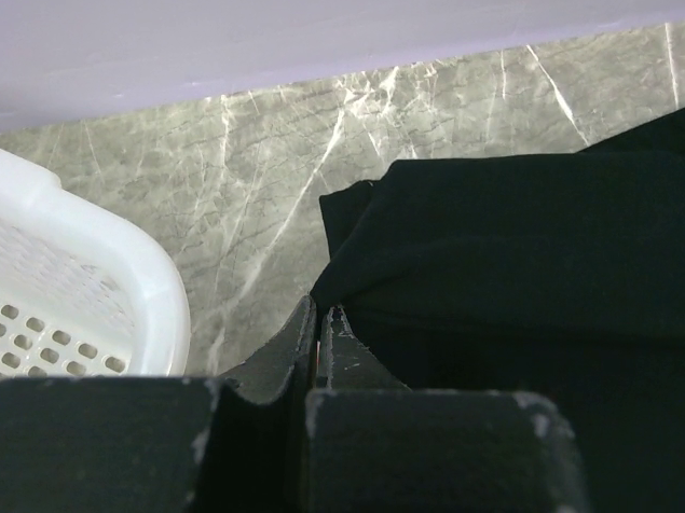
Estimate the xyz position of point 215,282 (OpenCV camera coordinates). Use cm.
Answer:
(-6.6, 1.4, 21.9)

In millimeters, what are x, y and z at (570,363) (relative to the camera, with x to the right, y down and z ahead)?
(108, 51, 200)

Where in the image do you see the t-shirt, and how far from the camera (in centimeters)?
[515,245], 20.9 centimeters

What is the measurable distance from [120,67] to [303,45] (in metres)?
0.111

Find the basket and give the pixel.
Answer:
[137,288]

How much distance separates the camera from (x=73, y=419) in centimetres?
3.2

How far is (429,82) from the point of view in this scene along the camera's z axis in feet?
0.845

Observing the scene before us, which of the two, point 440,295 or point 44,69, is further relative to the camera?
point 44,69

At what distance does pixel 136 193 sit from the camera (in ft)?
0.774

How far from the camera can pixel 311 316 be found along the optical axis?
0.123m

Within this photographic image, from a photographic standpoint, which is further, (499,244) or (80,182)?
(80,182)

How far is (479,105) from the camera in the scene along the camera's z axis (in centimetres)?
25.2

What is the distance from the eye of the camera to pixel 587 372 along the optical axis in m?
0.199

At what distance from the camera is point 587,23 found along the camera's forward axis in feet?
0.885

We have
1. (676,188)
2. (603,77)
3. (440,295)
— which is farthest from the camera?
(603,77)

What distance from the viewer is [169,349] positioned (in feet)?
0.341

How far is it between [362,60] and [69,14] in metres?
0.161

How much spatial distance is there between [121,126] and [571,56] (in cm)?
28.0

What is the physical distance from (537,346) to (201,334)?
16.4 centimetres
